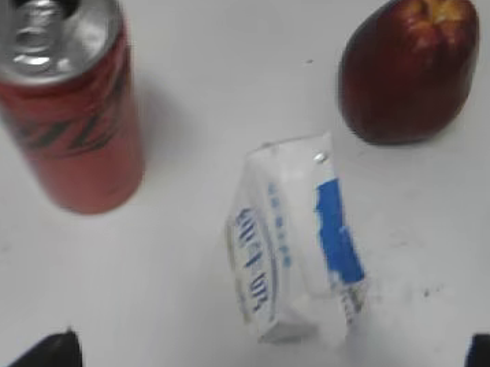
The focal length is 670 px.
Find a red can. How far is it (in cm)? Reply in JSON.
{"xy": [43, 28], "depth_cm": 21.3}
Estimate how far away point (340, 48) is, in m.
0.37
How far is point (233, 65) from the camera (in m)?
0.36
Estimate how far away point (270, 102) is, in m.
0.35
